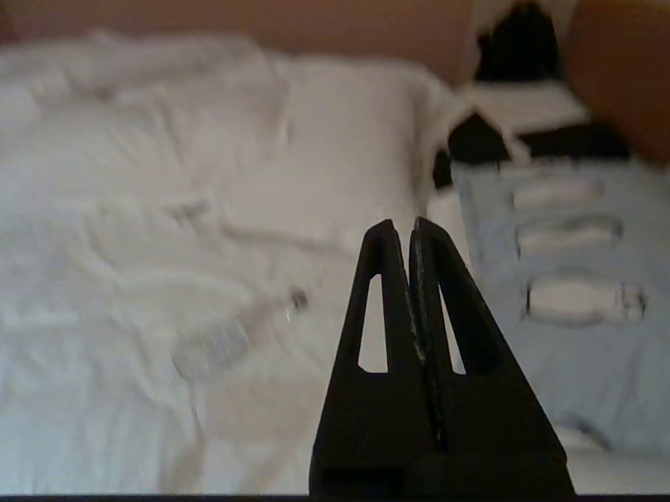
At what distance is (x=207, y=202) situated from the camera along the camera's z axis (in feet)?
3.592

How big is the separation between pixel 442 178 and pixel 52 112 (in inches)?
39.44

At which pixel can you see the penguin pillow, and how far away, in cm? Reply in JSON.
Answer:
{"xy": [605, 331], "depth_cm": 42.8}

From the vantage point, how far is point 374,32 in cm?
228.7

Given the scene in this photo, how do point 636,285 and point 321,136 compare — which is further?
point 321,136

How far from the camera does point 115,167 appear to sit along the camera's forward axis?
111.7cm

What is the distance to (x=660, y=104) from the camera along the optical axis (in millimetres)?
960

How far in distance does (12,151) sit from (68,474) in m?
0.909

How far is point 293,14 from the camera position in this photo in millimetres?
2294

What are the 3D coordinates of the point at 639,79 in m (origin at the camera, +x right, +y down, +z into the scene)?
(0.730, -0.412, 1.059)

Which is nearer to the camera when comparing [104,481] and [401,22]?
[104,481]

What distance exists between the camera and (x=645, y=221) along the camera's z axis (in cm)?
51.9

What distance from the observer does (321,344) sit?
2.384 ft

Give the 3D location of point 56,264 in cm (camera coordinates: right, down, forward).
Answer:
(-54.0, 2.6, 95.7)

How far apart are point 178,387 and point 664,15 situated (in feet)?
4.065

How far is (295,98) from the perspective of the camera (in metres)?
1.185

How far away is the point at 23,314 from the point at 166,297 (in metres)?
0.231

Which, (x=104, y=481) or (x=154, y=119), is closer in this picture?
(x=104, y=481)
